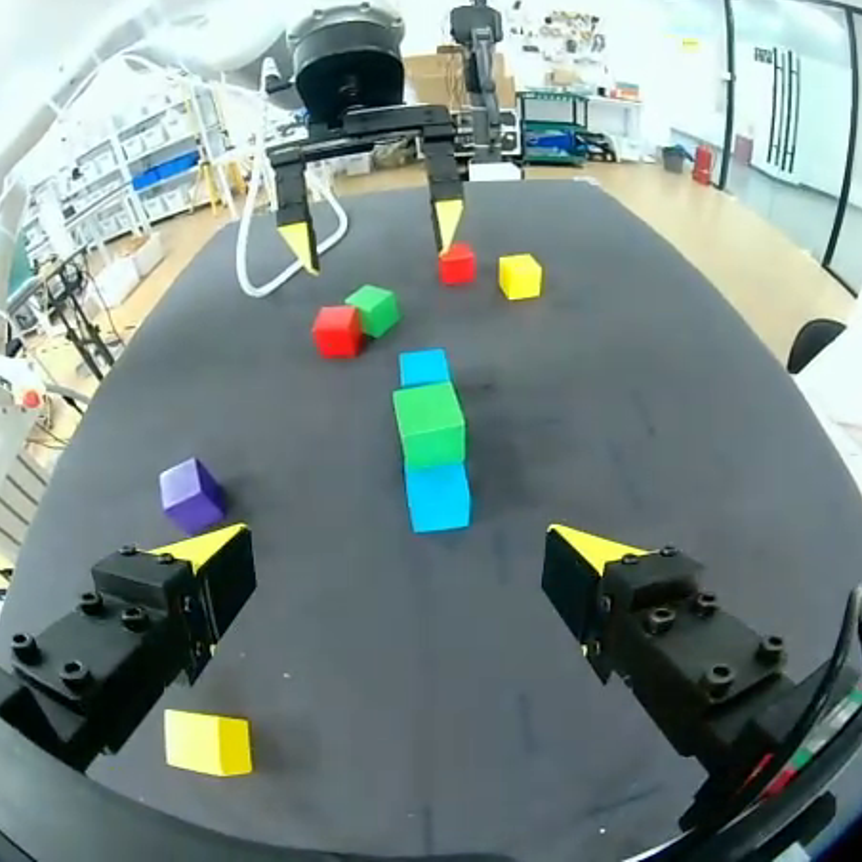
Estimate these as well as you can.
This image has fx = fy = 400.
check: width of the blue cube near (435, 491) < 6.9 cm?
(1) No
(2) Yes
Answer:
2
I'd like to know the width of the green cube near (428, 412).
(1) 8.4 cm
(2) 1.7 cm
(3) 2.9 cm
(4) 5.0 cm
Answer:
3
Need depth of the yellow cube near (521, 271) from the camera.
(1) 33.4 cm
(2) 6.6 cm
(3) 19.5 cm
(4) 11.4 cm
Answer:
1
